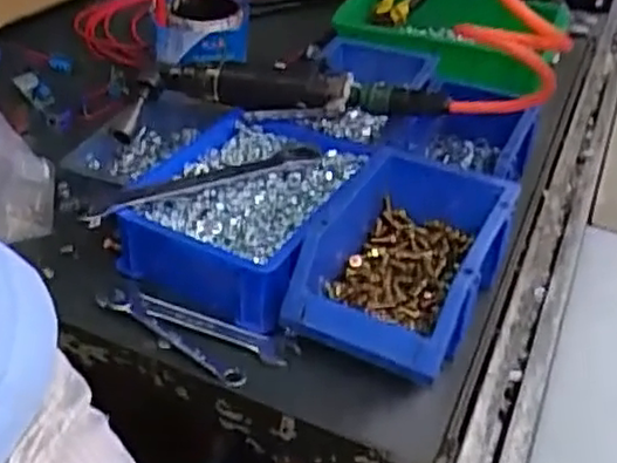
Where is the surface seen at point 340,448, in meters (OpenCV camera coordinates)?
(0.019, 0.134, 0.497)

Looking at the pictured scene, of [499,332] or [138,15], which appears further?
[138,15]

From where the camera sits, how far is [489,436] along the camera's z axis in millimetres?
534

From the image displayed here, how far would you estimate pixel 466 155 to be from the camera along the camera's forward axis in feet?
2.484

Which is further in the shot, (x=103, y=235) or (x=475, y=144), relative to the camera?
(x=475, y=144)

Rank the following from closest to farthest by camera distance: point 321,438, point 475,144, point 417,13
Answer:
point 321,438 < point 475,144 < point 417,13

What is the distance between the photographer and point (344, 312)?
0.528 meters

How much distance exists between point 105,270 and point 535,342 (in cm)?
33.3

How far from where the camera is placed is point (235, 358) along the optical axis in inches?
21.45

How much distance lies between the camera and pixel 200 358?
53.6cm

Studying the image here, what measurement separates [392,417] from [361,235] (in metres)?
0.162

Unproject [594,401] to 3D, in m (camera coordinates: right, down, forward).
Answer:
(0.188, 0.112, 0.545)

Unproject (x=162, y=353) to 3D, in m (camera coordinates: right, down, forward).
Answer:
(-0.102, 0.085, 0.542)

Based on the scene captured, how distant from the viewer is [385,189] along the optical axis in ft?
2.068

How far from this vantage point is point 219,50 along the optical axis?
0.762m

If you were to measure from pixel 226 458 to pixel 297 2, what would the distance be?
602 mm

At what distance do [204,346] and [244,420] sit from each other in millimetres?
65

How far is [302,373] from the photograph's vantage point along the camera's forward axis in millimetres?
545

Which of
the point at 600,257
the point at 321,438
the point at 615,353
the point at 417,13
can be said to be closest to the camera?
the point at 321,438

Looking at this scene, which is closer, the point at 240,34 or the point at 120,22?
the point at 240,34

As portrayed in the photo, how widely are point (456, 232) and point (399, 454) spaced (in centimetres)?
20.8

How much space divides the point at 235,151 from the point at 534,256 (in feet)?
0.877

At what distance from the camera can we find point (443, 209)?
627 millimetres
